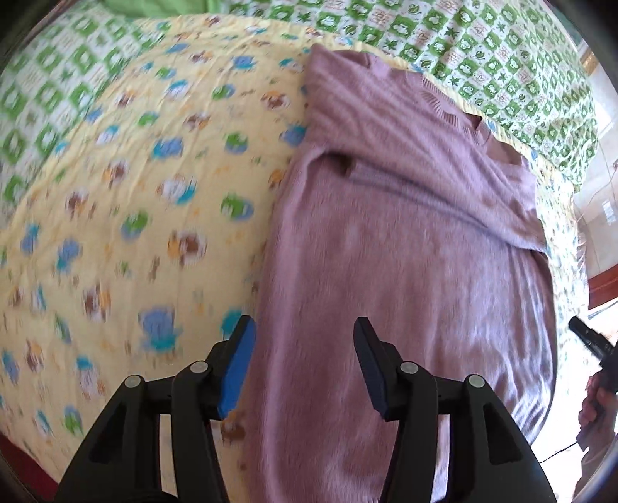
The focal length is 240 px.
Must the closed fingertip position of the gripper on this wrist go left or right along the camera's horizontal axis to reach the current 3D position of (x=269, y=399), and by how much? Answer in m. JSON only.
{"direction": "left", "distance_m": 0.023}

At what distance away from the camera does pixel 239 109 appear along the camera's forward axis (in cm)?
22.7

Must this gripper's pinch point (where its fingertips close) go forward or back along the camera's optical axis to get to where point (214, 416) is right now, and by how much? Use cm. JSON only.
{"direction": "back", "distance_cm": 7.0}

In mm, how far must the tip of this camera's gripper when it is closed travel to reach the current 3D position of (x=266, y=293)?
47

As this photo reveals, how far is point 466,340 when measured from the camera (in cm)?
20.1

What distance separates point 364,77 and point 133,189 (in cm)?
30.6

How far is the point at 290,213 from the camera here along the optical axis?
0.193 metres

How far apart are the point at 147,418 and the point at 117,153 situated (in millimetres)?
257

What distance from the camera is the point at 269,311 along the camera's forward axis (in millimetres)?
163

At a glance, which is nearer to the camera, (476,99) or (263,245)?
(263,245)

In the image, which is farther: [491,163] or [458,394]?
[491,163]

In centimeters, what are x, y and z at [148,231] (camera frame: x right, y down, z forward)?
(-13.0, -2.3, 16.9)

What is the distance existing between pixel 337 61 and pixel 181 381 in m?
0.362

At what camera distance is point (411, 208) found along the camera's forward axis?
235 millimetres

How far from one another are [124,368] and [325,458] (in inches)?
6.46

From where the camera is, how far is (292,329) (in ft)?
0.544

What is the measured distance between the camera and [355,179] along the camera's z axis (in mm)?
224

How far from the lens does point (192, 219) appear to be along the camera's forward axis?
0.599 ft

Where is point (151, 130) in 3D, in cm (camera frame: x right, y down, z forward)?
(-16.9, -14.2, 19.6)

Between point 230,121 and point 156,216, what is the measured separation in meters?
0.132

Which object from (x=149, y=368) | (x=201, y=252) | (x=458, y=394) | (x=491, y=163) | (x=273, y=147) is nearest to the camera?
(x=458, y=394)

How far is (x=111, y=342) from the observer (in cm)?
13.1

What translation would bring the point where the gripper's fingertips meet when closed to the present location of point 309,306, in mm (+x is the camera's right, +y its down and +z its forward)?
(5, 0, 45)

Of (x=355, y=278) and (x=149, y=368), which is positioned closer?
(x=149, y=368)

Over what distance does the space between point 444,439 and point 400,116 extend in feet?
1.207

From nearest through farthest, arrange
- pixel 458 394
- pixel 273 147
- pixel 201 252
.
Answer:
pixel 458 394 < pixel 201 252 < pixel 273 147

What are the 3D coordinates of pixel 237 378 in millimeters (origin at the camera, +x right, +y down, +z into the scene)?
(-25, 46, 81)
